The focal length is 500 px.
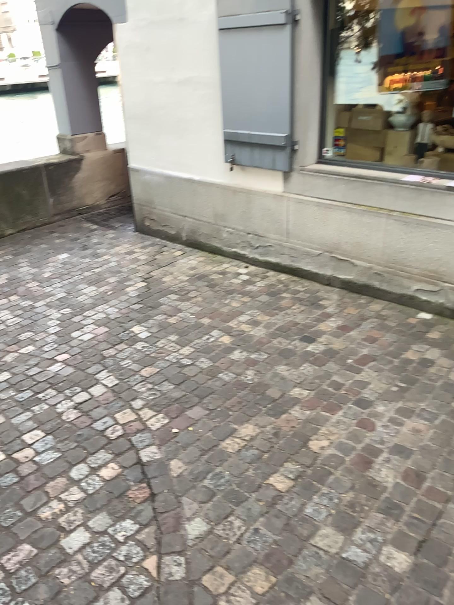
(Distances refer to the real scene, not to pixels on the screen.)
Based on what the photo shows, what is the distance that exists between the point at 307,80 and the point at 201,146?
3.67 ft

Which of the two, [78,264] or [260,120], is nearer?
[260,120]

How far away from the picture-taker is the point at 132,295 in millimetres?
3979

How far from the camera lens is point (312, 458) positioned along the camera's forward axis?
7.11 ft

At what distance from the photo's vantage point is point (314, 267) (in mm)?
3918

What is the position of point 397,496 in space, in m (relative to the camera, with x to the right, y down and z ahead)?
(0.66, 0.77, 1.93)

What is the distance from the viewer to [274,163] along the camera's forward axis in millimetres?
3811

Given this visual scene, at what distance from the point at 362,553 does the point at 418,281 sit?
2.08 m

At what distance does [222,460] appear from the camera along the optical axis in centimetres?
219

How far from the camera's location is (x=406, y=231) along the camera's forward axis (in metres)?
3.29

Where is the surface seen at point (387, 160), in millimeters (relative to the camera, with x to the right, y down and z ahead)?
(1217, -1018, 3783)

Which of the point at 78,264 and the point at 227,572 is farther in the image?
the point at 78,264

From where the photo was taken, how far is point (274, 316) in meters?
3.47

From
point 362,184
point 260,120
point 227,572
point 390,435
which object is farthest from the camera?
point 260,120

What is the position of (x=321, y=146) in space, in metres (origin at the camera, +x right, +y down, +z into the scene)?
(0.75, -1.18, 3.96)

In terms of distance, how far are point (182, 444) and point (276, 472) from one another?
1.53ft

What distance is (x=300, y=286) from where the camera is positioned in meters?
3.94

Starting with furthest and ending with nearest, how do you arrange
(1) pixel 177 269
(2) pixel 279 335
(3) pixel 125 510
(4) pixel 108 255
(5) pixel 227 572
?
(4) pixel 108 255 > (1) pixel 177 269 > (2) pixel 279 335 > (3) pixel 125 510 > (5) pixel 227 572

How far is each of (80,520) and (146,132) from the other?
12.3ft

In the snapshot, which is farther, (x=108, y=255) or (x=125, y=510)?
(x=108, y=255)

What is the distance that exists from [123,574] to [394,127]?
11.2 feet

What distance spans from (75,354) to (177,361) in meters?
0.67

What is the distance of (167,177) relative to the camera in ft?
15.6
